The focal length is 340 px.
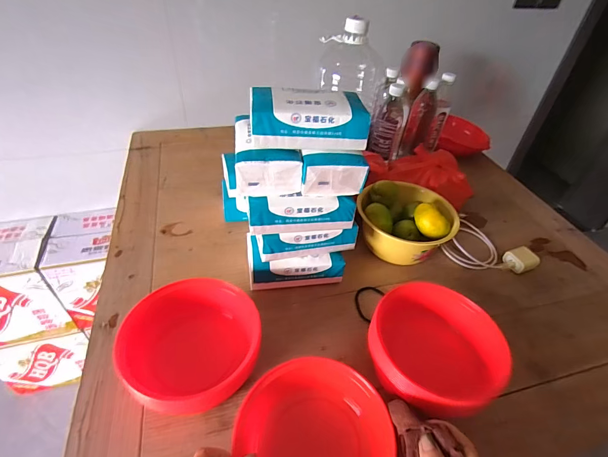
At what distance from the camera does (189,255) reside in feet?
2.091

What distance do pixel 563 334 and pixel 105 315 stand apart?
2.414ft

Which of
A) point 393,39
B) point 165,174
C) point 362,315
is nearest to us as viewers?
point 362,315

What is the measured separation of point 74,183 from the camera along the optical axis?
106.4 cm

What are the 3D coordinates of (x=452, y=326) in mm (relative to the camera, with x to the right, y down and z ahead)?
(208, 136, 481)

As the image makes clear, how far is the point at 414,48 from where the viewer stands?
0.809 m

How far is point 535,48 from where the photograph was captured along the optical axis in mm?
1335

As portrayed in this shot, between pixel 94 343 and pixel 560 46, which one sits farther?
pixel 560 46

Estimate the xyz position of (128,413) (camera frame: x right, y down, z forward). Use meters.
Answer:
(-0.218, 0.230, 0.428)

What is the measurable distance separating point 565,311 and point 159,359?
0.662m

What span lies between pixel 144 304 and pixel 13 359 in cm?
108.8

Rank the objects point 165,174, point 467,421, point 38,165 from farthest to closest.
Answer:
point 38,165, point 165,174, point 467,421

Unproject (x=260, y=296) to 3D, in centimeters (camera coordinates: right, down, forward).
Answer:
(-7.2, 11.2, 57.2)

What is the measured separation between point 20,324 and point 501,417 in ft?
4.197

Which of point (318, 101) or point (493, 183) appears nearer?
point (318, 101)

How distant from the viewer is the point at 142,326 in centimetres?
43.4

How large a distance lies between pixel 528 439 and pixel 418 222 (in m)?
0.347

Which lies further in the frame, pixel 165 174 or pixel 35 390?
pixel 35 390

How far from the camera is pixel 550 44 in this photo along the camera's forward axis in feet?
4.180

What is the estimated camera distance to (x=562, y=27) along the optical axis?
1.219 metres

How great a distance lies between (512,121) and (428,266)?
1.198 meters

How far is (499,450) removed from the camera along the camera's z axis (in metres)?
0.436

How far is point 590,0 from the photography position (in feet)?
3.667
